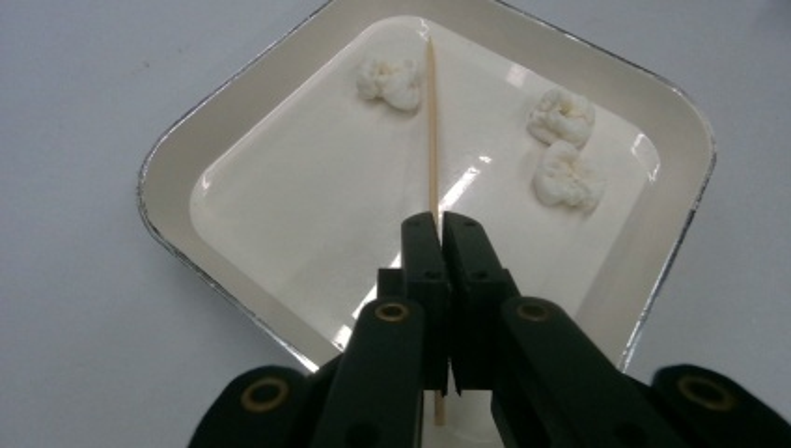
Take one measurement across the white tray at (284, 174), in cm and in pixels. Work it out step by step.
Actual size ~ 17.6 cm
Edges: (140, 183), (704, 183)
Apparent size = 704 - 140 = 564 px
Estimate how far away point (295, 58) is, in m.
0.156
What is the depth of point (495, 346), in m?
0.074
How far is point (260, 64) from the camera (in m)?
0.146
